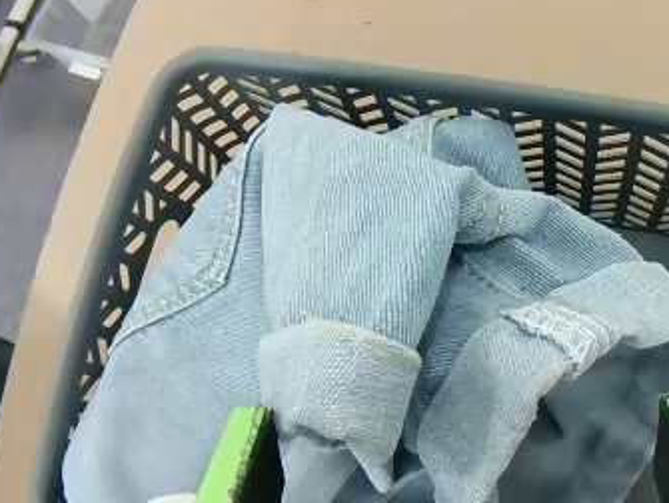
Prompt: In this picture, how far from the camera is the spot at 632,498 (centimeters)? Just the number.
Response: 32

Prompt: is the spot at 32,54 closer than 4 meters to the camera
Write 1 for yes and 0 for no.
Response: 1

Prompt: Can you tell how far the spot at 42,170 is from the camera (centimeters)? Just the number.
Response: 165

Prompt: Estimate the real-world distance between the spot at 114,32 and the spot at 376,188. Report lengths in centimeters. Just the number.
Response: 168

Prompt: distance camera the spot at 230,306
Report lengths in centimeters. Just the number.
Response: 26

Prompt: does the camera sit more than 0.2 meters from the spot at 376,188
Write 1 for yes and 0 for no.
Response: 0

